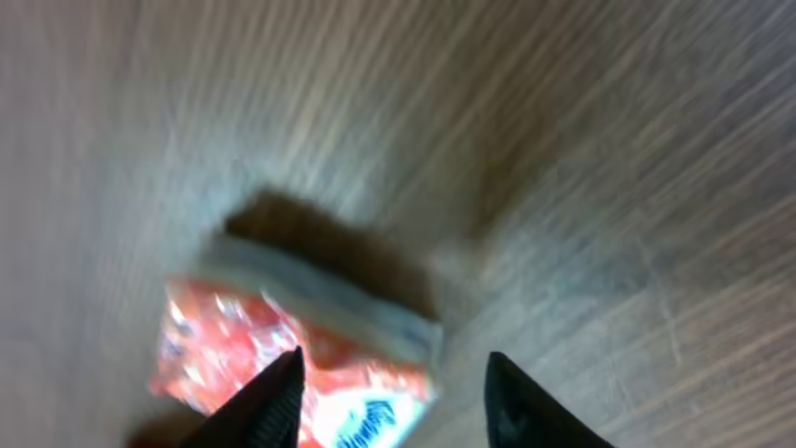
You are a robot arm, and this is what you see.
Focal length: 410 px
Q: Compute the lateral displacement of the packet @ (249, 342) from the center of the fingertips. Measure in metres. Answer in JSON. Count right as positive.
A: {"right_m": -0.042}
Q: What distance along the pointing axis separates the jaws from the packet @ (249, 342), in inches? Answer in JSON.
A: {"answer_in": 0.8}
